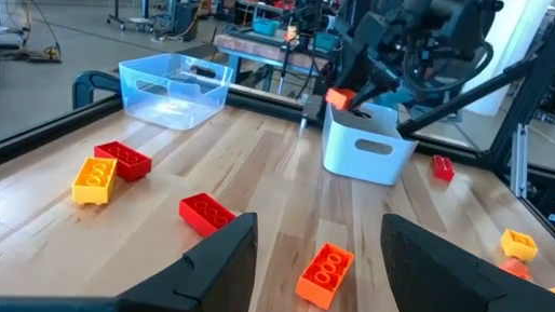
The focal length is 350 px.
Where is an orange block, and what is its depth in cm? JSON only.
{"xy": [325, 273], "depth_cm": 31.3}
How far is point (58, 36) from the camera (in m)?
3.812
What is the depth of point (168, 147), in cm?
51.4
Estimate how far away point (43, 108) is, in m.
2.403
